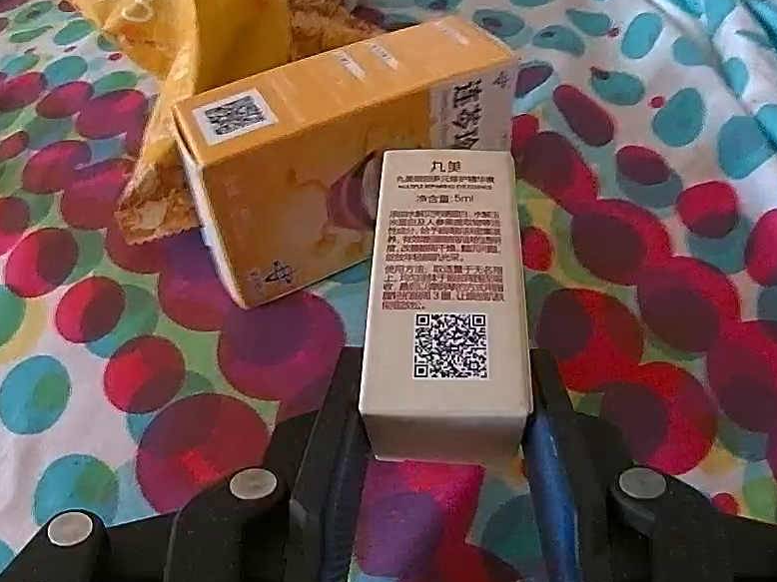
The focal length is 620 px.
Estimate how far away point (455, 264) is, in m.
0.115
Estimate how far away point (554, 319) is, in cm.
16.0
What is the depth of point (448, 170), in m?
0.130
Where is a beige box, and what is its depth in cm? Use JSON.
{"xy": [443, 390], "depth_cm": 9.9}
